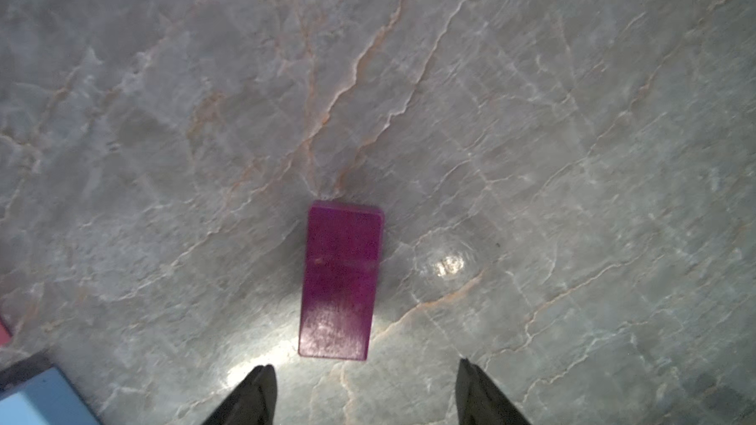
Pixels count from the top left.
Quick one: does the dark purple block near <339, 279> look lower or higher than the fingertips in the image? Higher
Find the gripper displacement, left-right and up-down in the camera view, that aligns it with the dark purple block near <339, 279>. Left 0.010m / up 0.020m
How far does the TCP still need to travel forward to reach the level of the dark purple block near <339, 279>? 0.028m
